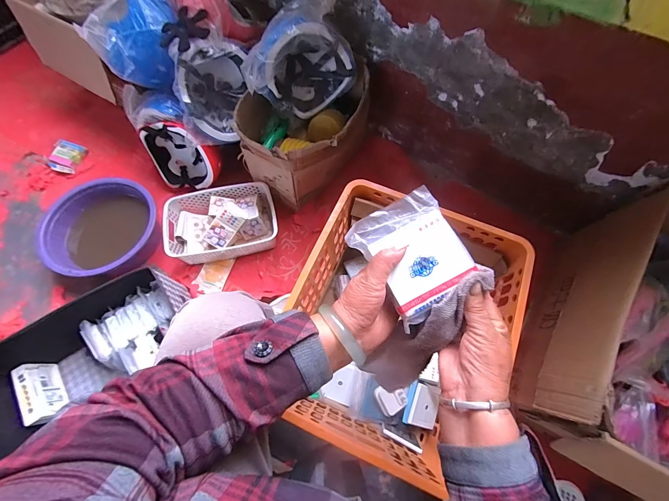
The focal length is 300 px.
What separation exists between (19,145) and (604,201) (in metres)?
1.80

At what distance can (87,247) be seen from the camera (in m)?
0.88

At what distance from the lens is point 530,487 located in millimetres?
239

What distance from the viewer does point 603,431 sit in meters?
0.46

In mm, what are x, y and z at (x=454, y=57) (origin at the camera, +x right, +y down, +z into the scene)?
(276, -440, 678)

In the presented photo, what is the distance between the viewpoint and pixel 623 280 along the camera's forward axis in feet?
1.83

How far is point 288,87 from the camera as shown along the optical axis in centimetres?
80.2

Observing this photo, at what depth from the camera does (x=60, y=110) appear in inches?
43.02

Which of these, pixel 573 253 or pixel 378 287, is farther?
pixel 573 253

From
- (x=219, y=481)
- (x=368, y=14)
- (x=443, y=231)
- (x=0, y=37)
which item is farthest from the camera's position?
(x=0, y=37)

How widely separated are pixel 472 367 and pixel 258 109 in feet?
2.65

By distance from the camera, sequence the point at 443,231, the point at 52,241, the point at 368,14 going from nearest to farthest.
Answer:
the point at 443,231
the point at 368,14
the point at 52,241

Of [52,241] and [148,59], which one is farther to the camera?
[52,241]

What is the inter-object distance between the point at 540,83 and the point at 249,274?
83.4 cm

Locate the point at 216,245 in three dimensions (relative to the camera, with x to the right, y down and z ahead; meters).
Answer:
(-0.319, -0.013, 0.813)

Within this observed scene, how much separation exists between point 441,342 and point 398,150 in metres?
0.83

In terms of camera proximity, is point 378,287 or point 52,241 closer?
point 378,287

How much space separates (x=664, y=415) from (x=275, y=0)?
133.5cm

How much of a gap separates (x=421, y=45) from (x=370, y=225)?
0.59 meters

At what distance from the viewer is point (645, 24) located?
0.47m

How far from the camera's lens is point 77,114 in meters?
1.08

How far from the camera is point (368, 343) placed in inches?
12.53

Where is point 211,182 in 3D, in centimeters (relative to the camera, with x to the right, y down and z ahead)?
(-37.2, -20.5, 91.4)
